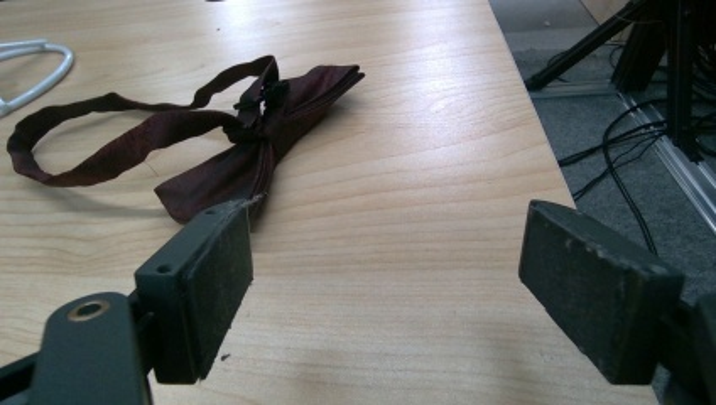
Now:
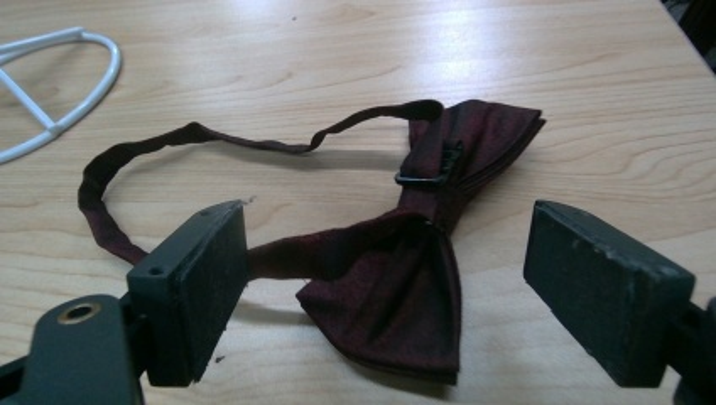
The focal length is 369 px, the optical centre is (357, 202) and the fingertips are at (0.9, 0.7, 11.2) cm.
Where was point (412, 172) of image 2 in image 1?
[245, 101]
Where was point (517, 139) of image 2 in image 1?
[336, 83]
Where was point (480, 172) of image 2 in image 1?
[305, 106]
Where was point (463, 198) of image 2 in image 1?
[290, 123]
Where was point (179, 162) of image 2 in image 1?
[101, 125]
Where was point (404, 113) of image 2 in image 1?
[257, 70]
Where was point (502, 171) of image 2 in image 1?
[324, 107]
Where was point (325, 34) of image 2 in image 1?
[239, 38]
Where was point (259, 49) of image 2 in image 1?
[184, 50]
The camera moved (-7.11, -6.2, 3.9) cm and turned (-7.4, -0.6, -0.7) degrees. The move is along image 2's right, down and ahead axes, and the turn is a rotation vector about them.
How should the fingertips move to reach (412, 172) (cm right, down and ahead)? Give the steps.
In image 1: (245, 101)
Lens distortion: small
Corrected for the turn = (245, 101) rotated by (7.4, 0.6, 0.7) degrees = (246, 47)
Parallax in x = 246 - 412 = -166 px
Pixels from centre = 246 - 357 = -111 px
Depth = (focal length * move right - pixels from centre * move ahead) / parallax = (369 * (-7.11) - (-111) * 3.9) / (-166) = (-2623.59 - (-432.9)) / (-166) = -2190.69 / (-166) = 13.2 cm
Right of the camera = (x - centre x) * depth / focal length = (412 - 357) * 13.2 / 369 = 2.0 cm
Down from the camera = (y - centre y) * depth / focal length = (172 - 202) * 13.2 / 369 = -1.1 cm
From the fingertips = (right, down, depth) - fingertips = (2.0, -1.1, 13.2) - (0.9, 0.7, 11.2) = (1.1, -1.8, 2.0) cm
Would the fingertips close on that exact spot? no
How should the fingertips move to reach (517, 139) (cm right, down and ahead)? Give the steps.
In image 1: (336, 83)
Lens distortion: small
Corrected for the turn = (336, 83) rotated by (7.4, 0.6, 0.7) degrees = (341, 28)
Parallax in x = 341 - 517 = -176 px
Pixels from centre = 341 - 357 = -16 px
Depth = (focal length * move right - pixels from centre * move ahead) / parallax = (369 * (-7.11) - (-16) * 3.9) / (-176) = (-2623.59 - (-62.4)) / (-176) = -2561.19 / (-176) = 14.6 cm
Right of the camera = (x - centre x) * depth / focal length = (517 - 357) * 14.6 / 369 = 6.3 cm
Down from the camera = (y - centre y) * depth / focal length = (139 - 202) * 14.6 / 369 = -2.5 cm
From the fingertips = (right, down, depth) - fingertips = (6.3, -2.5, 14.6) - (0.9, 0.7, 11.2) = (5.4, -3.2, 3.4) cm
Would the fingertips close on that exact spot? no
